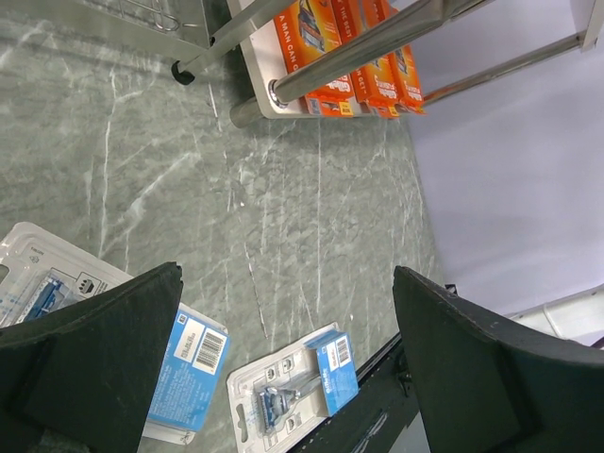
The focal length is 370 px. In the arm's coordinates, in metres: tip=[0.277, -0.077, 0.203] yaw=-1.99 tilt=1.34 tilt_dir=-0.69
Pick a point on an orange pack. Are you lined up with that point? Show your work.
Orange pack: pixel (307, 30)
Going straight down, the gripper lands at: (91, 307)
Error right in the image ≈ 0.132 m
Error up in the image ≈ 0.311 m
Image right, in the arm's axes = (cos(yaw), sin(yaw)) = (cos(-1.99), sin(-1.99)) = (-0.407, -0.913)
Image up, in the arm's axes = (-sin(yaw), cos(yaw)) = (0.913, -0.407)
Move = error right * image right + error up * image up = 0.132 * (-0.407, -0.913) + 0.311 * (0.913, -0.407) = (0.230, -0.247) m
Goal = tip + move = (0.277, -0.077) + (0.230, -0.247) = (0.507, -0.324) m
Length of the move = sqrt(0.230^2 + (-0.247)^2) = 0.338 m
Lined up (within 0.02 m)? 0.338 >= 0.02, so no
